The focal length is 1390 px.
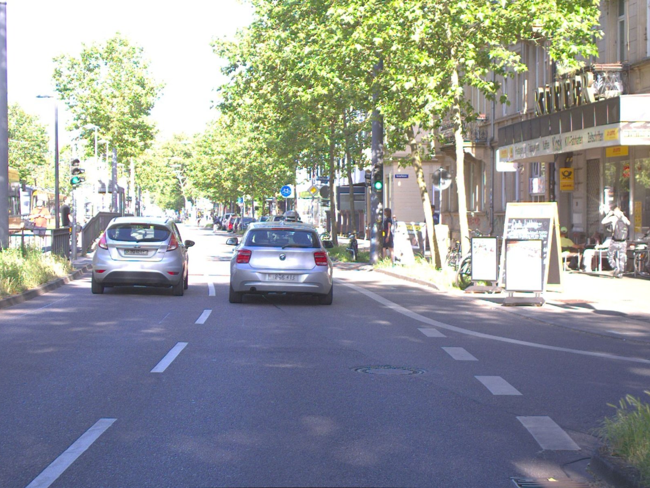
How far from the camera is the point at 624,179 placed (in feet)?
128

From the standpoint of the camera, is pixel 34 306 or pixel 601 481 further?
pixel 34 306

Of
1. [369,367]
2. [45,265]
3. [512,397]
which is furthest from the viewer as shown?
[45,265]

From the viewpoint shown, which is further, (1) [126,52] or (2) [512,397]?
(1) [126,52]

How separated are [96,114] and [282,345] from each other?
183 ft

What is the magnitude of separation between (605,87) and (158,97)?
38.0 metres

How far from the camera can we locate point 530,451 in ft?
30.7

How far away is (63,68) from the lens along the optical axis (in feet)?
233

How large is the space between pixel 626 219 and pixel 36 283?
1587cm

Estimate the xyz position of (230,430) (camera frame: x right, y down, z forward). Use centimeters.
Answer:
(-67, 132, 991)

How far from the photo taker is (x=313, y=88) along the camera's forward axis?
34.3m

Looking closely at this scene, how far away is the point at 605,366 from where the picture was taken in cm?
1510

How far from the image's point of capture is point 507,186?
172 ft

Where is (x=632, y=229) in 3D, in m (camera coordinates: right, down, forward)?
(7.42, -0.36, 33.77)

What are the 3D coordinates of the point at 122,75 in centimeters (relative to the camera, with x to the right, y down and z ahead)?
(-1041, -858, 7125)

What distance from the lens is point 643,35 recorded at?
3694cm

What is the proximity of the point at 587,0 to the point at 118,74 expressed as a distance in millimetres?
43667

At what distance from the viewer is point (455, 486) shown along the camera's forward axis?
8.04 metres

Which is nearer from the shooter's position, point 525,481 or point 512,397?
point 525,481

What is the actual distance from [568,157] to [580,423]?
34.0 metres

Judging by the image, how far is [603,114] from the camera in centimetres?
3430

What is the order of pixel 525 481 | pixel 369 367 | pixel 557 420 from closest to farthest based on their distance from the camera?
pixel 525 481, pixel 557 420, pixel 369 367

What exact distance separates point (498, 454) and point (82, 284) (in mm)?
20760
